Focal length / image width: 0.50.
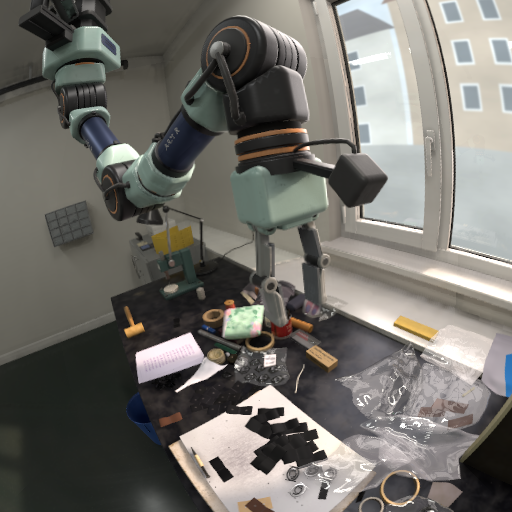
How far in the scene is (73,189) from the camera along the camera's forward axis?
186.8 centimetres

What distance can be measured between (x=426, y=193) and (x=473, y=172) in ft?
5.57

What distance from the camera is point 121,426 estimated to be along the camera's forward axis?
1.18 meters

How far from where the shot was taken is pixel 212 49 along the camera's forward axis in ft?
0.49

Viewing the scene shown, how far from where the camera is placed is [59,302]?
1.98 metres

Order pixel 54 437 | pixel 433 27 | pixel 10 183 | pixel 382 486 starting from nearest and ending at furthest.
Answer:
pixel 382 486, pixel 433 27, pixel 54 437, pixel 10 183

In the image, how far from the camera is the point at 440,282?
27.04 inches

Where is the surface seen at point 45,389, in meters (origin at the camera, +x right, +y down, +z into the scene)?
(-1.723, 1.093, 1.396)

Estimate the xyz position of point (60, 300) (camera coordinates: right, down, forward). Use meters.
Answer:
(-1.913, 0.436, 1.980)

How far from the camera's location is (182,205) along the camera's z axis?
8.377 ft

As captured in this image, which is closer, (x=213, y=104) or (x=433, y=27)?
(x=213, y=104)

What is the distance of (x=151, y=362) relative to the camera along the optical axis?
0.73 metres

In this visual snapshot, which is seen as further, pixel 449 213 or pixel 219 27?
pixel 449 213

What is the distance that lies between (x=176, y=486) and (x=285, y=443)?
0.97 metres

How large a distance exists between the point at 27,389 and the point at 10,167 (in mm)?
1939

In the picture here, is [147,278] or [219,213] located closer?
[147,278]

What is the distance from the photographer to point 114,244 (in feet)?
7.30

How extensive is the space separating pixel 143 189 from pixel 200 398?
20.88 inches

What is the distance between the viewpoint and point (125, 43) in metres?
1.48

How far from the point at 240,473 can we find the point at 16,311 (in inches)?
105.08

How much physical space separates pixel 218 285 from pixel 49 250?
1.86 meters

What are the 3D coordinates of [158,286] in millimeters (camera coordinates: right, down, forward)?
(-506, 158, 1261)

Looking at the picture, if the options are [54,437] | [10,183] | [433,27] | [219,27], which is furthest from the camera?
[10,183]
